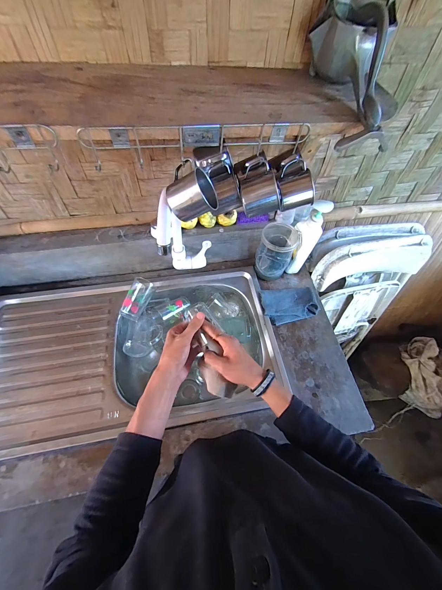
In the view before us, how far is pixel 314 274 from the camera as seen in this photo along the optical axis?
0.74 meters

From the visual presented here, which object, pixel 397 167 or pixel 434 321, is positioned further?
pixel 434 321

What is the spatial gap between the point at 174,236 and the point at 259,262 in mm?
261

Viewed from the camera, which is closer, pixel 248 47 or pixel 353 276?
pixel 248 47

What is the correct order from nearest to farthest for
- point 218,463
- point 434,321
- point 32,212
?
point 218,463 < point 32,212 < point 434,321

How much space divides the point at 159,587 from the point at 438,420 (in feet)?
5.81

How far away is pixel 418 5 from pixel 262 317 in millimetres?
693

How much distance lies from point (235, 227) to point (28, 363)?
2.096 feet

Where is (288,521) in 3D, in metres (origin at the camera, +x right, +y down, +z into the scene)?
(0.056, 0.188, 0.198)

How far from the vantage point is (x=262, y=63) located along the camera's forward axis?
0.47 metres

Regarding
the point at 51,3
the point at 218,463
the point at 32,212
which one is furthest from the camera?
the point at 32,212

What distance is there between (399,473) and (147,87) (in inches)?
73.02

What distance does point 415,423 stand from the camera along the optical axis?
132.8 centimetres

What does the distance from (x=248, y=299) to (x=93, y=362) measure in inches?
17.22

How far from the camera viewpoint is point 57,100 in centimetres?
35.6

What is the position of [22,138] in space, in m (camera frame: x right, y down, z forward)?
(-0.279, -0.220, 0.334)

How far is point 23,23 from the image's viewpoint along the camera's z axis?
1.244ft

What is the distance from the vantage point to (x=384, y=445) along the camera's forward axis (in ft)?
4.22

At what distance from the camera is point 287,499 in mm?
227

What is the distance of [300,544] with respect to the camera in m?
0.18

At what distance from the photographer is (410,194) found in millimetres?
778

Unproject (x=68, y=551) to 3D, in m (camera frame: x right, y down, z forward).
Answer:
(-0.177, 0.296, 0.275)
